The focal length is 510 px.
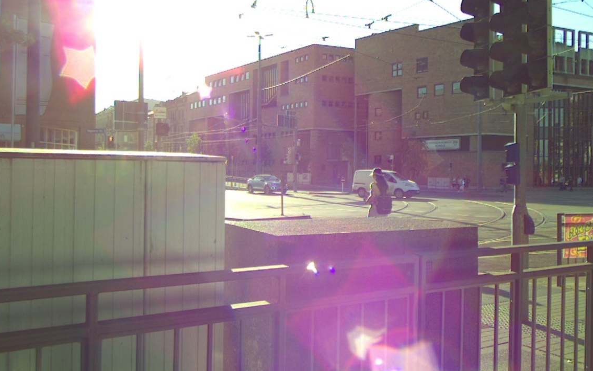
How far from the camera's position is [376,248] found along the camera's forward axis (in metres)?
10.5

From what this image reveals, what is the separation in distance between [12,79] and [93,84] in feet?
20.8

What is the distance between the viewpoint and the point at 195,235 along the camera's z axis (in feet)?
40.6

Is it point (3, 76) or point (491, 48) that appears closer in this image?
point (491, 48)

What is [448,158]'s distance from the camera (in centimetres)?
5971

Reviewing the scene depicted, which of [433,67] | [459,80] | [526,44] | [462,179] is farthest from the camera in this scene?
[433,67]

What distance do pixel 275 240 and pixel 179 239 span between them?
7.21ft

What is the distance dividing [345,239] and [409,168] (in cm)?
5335

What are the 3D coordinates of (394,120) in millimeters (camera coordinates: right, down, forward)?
(13885, -8983, 74103)

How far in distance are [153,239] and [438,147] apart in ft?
198

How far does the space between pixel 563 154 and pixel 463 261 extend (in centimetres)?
6526

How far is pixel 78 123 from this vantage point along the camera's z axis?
87.0 feet

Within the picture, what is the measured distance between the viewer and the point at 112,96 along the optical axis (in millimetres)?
31233

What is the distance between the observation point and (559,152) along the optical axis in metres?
66.9

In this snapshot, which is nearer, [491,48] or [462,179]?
[491,48]

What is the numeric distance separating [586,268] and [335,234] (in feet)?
19.6

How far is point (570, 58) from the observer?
73.2 m

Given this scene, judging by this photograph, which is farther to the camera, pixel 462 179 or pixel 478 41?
pixel 462 179

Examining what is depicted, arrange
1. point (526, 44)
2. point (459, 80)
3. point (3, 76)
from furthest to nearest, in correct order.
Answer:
point (3, 76) > point (459, 80) > point (526, 44)

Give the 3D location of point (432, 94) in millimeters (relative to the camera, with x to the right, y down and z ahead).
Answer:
(17582, -11398, 67855)

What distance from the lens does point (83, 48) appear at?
87.0 feet

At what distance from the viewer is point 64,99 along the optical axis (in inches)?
1027

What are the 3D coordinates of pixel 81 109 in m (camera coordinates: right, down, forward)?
(-11.41, -3.88, 26.58)
